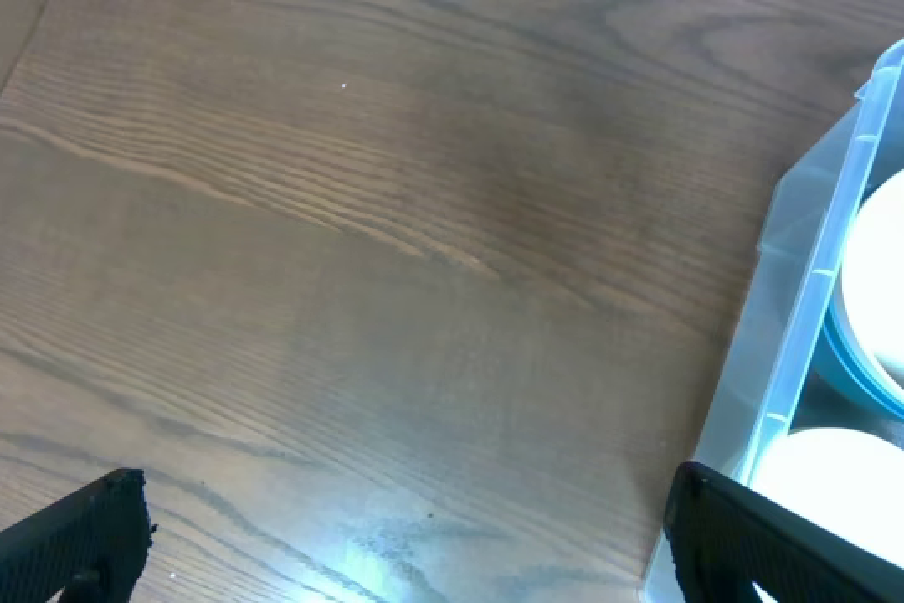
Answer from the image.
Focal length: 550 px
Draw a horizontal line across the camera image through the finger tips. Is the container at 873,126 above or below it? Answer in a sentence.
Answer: In the camera image, the container at 873,126 is above the finger tips.
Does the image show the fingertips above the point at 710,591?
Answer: Yes.
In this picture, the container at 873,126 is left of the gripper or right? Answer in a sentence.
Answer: I'm going with right.
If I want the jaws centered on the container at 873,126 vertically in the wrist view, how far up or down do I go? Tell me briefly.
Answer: 33 mm up in the tool frame.
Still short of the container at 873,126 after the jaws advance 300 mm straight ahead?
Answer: No.
